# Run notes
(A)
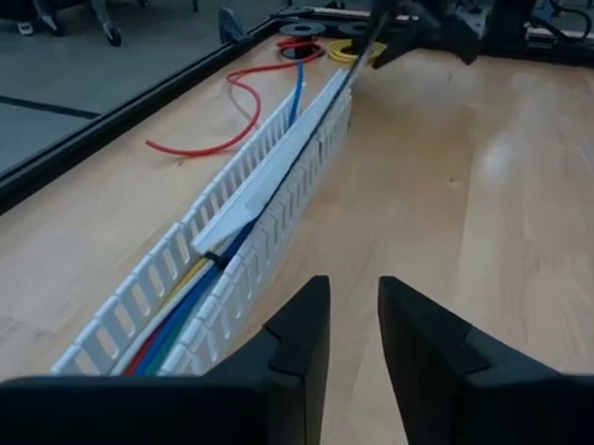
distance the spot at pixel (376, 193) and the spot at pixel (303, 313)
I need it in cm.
26.7

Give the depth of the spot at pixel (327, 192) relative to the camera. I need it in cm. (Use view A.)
34.0

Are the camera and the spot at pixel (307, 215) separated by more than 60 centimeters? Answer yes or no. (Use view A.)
No.

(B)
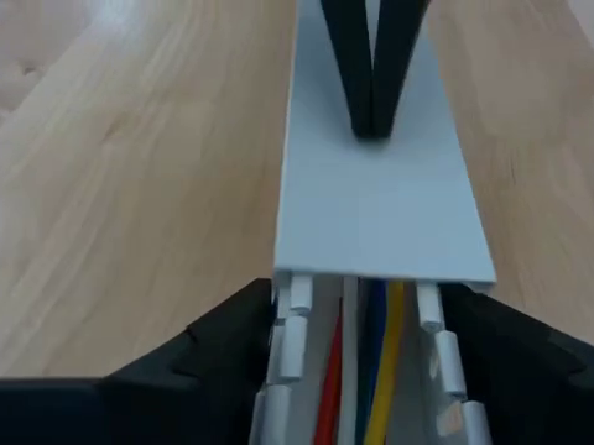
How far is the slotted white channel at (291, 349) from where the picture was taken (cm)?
7.8

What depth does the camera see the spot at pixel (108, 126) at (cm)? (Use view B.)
18.4

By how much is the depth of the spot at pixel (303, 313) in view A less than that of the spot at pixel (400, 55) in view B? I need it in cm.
3.1

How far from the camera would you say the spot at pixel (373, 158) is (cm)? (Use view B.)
11.3

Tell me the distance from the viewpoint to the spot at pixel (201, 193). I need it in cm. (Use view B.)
16.4

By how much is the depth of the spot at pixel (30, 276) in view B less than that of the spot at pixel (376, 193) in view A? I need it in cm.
19.6

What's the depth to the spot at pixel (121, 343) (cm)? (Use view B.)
12.8

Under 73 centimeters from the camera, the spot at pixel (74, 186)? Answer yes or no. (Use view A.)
Yes.

